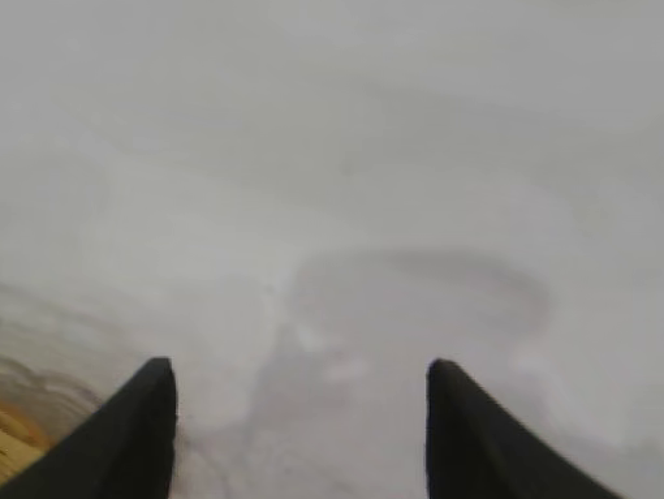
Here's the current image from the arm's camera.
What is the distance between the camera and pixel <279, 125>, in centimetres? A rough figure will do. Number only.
27
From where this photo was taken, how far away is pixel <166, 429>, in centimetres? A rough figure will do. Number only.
11
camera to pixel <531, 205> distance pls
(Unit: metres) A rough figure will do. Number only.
0.25
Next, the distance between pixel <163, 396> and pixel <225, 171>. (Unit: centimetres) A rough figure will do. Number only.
17
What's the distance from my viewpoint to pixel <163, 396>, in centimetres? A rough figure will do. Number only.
11
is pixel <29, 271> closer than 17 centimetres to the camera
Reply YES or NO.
NO.
